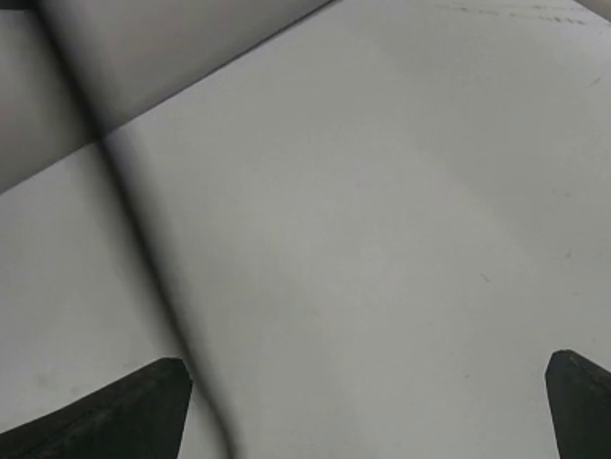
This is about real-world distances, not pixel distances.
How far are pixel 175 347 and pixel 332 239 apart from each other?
15.3 centimetres

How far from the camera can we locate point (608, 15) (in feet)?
1.948

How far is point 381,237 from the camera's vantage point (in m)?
0.512

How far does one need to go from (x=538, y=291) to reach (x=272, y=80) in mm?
371

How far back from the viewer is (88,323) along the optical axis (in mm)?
548

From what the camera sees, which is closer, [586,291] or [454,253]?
[586,291]

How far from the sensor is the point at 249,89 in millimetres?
680

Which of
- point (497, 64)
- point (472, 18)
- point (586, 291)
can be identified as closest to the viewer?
point (586, 291)

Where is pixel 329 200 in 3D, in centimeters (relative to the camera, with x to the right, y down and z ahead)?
(2.2, -2.4, 55.4)

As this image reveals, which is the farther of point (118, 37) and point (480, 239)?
point (118, 37)

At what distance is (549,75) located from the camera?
1.870 ft

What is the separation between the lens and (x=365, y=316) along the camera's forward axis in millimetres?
472

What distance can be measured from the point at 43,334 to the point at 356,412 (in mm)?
288

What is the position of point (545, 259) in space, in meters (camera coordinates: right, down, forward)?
(0.180, 0.022, 0.455)

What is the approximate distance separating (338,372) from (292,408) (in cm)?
4.2

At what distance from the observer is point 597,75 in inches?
21.77

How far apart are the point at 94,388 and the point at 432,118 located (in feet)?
1.211

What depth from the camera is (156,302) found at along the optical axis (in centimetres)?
54.0

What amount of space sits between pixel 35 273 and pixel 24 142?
0.213 meters

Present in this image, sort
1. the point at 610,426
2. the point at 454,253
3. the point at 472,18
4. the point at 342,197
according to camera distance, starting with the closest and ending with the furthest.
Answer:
1. the point at 610,426
2. the point at 454,253
3. the point at 342,197
4. the point at 472,18

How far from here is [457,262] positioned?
47.6cm

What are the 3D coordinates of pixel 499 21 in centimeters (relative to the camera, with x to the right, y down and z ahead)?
(19.6, -21.1, 63.4)

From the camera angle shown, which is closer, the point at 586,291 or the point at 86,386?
the point at 586,291
